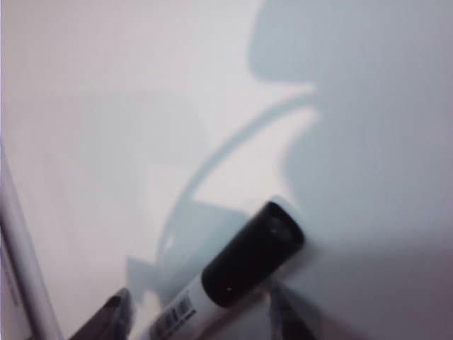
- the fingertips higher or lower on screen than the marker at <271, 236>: lower
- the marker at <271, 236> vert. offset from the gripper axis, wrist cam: up: 2 centimeters
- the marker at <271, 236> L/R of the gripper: right
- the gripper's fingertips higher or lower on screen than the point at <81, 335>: higher
